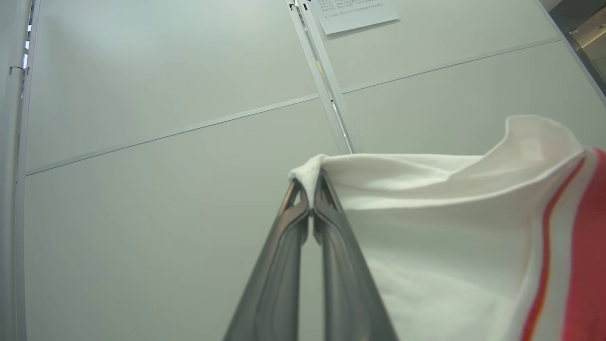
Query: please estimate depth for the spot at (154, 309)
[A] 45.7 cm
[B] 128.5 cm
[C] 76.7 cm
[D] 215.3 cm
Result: [A]
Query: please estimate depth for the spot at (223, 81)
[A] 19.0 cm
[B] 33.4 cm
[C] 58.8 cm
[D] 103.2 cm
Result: [C]
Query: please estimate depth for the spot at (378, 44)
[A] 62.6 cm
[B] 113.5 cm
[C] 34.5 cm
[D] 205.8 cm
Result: [A]
